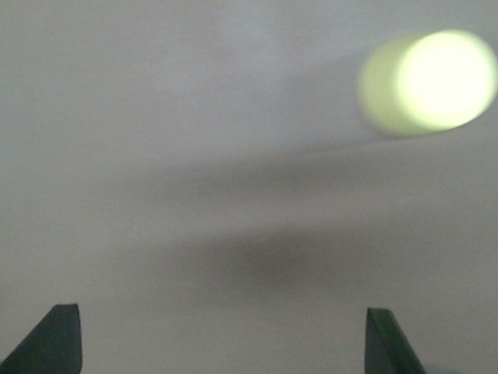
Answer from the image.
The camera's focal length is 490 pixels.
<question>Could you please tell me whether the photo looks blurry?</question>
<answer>Yes, it looks blurry.</answer>
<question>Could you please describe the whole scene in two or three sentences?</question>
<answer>The photo shows a blurry, mostly plain greyish surface with soft, darker smudge-like shadows across the middle. A bright, pale yellow-green rounded object or glow stands out in the upper right. Two dark gripper tips poke in from the bottom edge.</answer>
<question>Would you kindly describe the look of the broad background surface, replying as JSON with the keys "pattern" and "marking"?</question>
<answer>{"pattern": "plain", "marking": "soft dark smudges or shadows"}</answer>
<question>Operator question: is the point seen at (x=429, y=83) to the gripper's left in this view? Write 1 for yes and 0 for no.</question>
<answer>0</answer>
